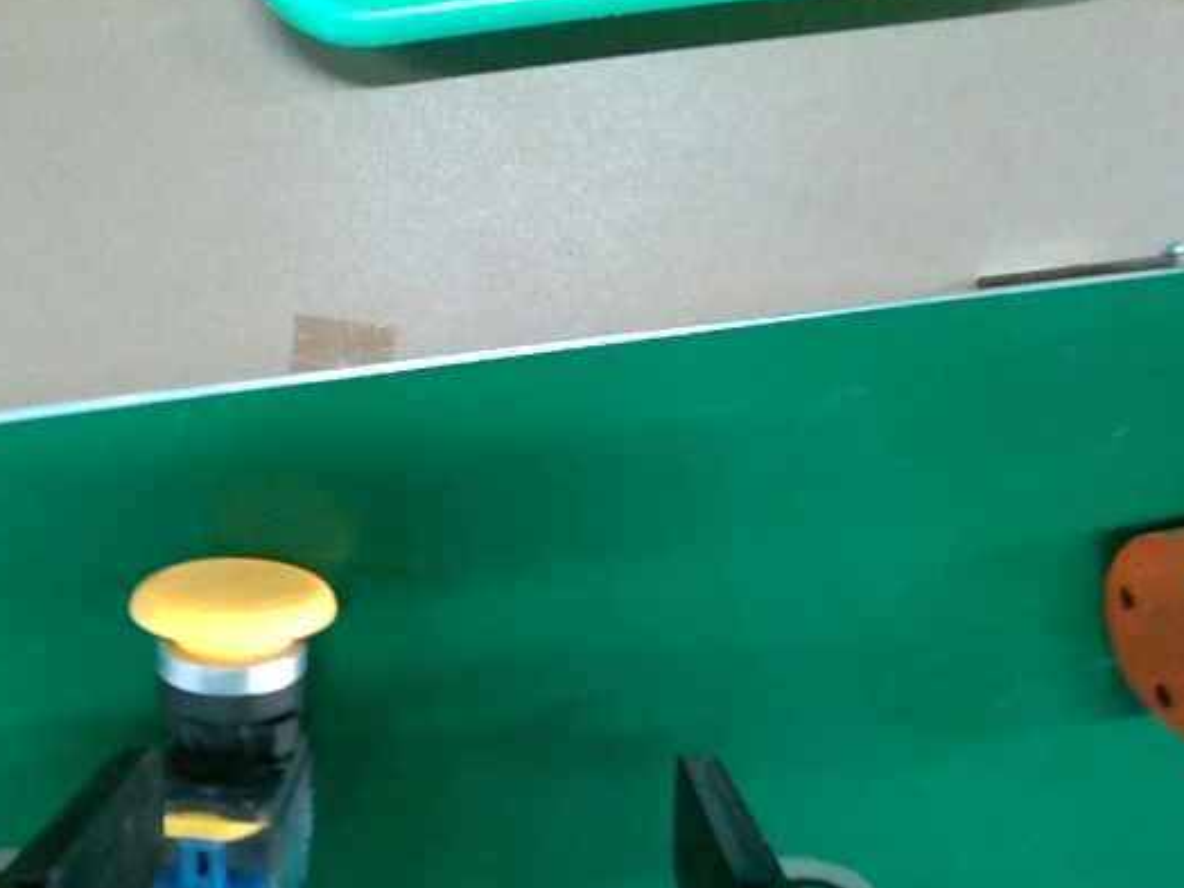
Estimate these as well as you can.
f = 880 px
| the yellow-capped button at (231, 611) actual length (meters) | 0.041 |
